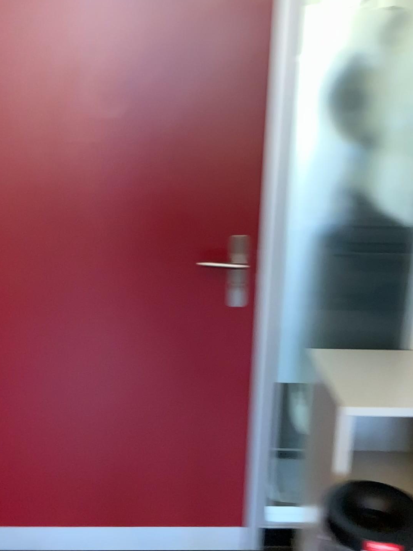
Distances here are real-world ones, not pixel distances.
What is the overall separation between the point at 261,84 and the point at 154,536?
1547 mm

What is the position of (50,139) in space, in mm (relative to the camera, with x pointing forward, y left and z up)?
(1821, 452, 394)

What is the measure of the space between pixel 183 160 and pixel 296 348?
693 mm

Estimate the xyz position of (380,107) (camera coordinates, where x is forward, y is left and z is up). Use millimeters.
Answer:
(1907, -535, 514)

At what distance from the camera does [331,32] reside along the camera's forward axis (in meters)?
1.76

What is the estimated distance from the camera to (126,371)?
201 cm

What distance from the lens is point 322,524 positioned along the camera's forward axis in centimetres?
159

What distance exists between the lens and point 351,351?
189cm

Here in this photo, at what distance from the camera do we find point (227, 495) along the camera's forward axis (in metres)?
2.13

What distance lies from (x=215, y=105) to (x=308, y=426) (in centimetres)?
118

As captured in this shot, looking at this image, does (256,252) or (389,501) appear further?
(256,252)

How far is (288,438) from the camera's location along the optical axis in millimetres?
2101

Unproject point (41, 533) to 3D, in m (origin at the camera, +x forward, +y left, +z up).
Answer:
(2.16, 0.58, -0.90)

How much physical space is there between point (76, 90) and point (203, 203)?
0.48 m

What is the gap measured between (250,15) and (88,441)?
1416 millimetres

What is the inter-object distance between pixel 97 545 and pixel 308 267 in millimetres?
1219

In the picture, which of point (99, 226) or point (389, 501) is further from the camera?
point (99, 226)

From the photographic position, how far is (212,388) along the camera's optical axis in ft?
6.63

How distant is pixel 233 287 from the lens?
6.35ft

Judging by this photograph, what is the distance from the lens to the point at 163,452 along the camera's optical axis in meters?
2.08
